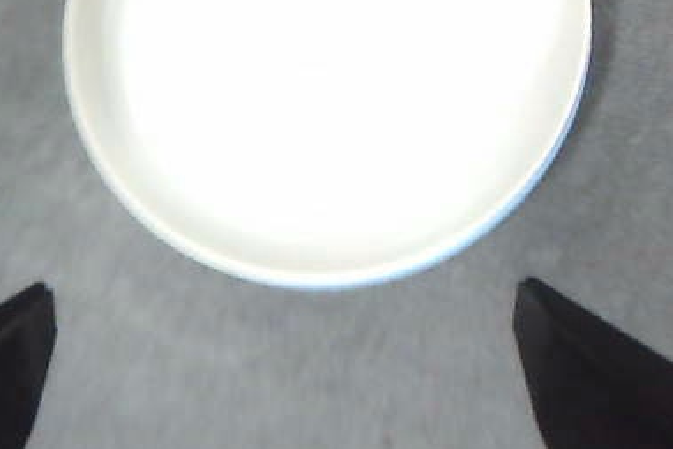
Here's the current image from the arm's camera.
For the fingertips to be even with the white plate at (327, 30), the arm must advance nine inches.
